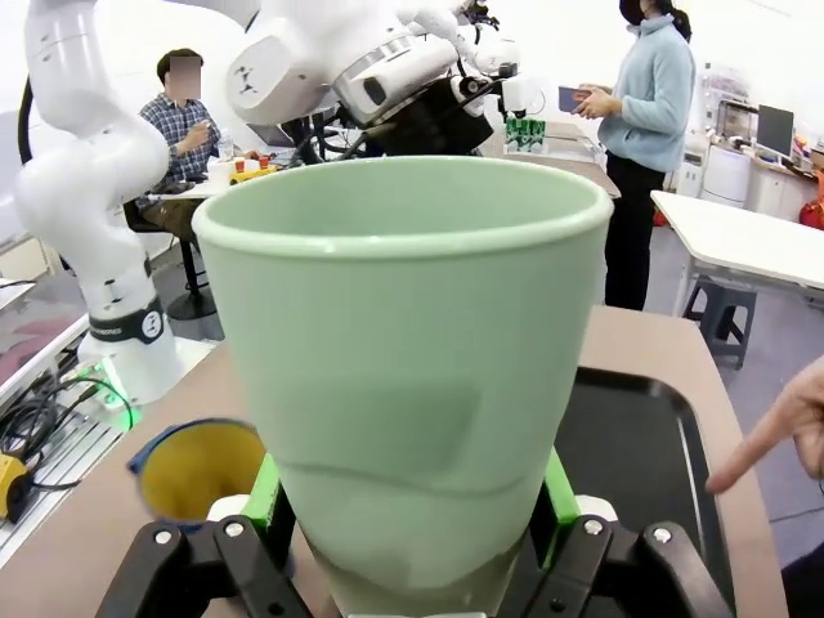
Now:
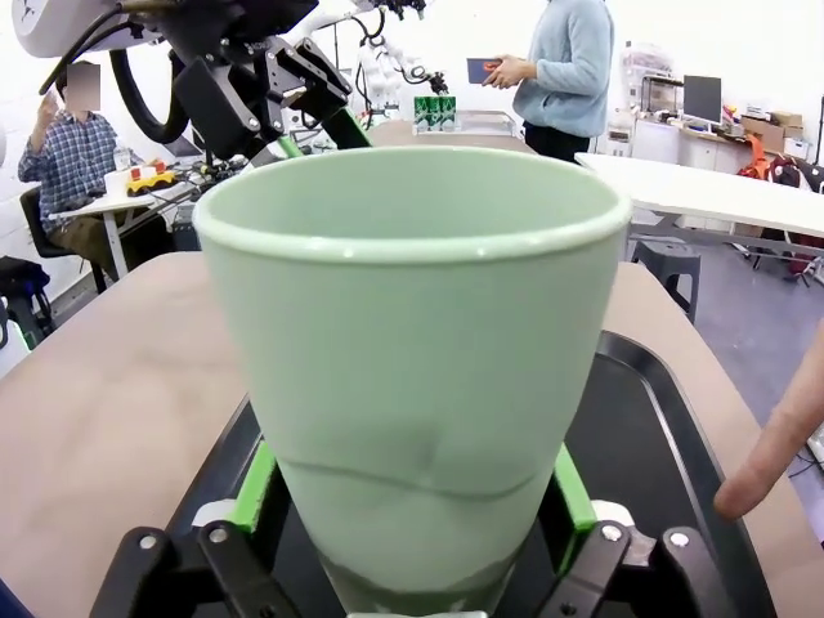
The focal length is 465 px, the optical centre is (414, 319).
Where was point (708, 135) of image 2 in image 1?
[778, 167]
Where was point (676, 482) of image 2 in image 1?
[686, 484]
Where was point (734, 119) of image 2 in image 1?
[804, 152]
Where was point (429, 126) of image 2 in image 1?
[518, 147]
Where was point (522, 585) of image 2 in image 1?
hidden
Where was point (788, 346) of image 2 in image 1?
out of view
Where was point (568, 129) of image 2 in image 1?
[646, 163]
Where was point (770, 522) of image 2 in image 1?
[741, 518]
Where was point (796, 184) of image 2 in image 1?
out of view
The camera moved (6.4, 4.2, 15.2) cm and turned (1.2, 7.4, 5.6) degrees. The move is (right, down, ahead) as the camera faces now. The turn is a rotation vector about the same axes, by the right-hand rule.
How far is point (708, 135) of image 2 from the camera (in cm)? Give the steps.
Same point in image 1: (778, 167)
Lens distortion: too large to triangulate
Depth by eye ≈ 269.4 cm
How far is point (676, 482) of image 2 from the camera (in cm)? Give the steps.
Same point in image 1: (686, 484)
Lens distortion: too large to triangulate
Depth by eye ≈ 20.9 cm
